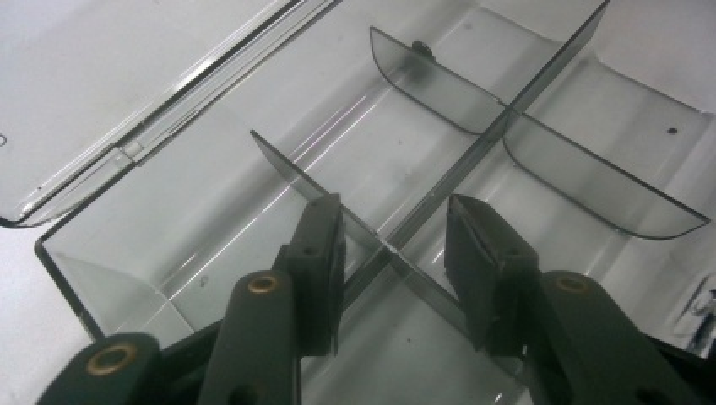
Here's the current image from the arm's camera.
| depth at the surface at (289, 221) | 13.3 cm. |
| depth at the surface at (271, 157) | 13.3 cm. |
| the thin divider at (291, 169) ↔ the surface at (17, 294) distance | 11.2 cm. |
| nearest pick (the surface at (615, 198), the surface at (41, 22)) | The surface at (615, 198). |
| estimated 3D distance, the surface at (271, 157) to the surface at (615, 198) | 12.1 cm. |
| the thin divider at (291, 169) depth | 12.3 cm. |
